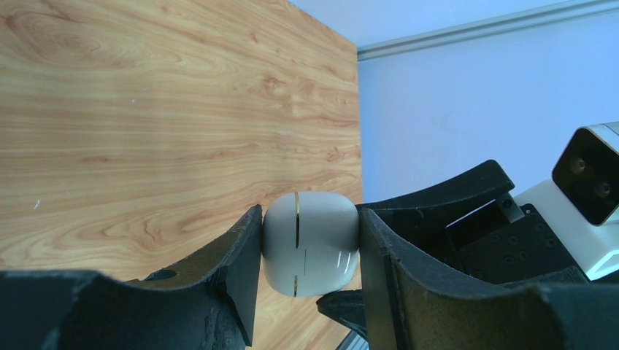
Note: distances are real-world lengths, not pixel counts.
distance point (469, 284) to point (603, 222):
14.1 centimetres
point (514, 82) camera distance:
67.9 centimetres
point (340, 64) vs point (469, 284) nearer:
point (469, 284)
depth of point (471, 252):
18.7 centimetres
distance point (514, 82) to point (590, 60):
12.9 centimetres
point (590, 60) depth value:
61.4 centimetres
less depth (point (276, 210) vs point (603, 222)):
point (276, 210)
